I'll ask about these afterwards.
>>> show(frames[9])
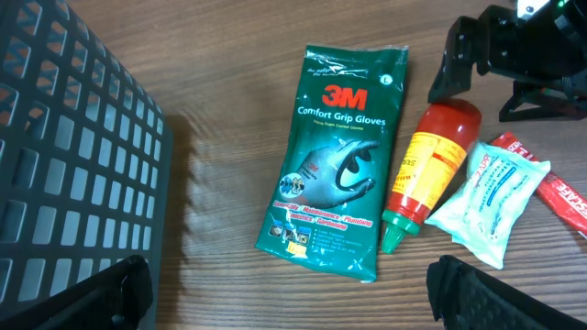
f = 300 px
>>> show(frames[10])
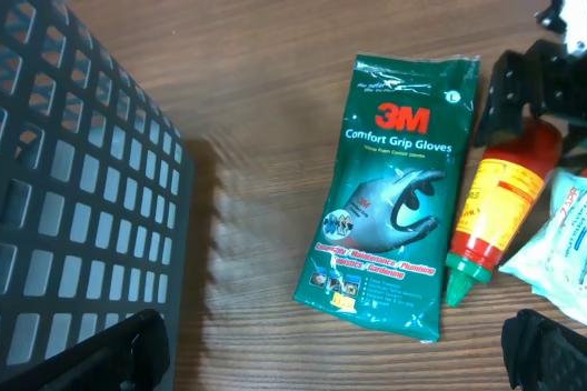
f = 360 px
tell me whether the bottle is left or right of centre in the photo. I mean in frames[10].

Right

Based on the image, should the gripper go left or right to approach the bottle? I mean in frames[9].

Right

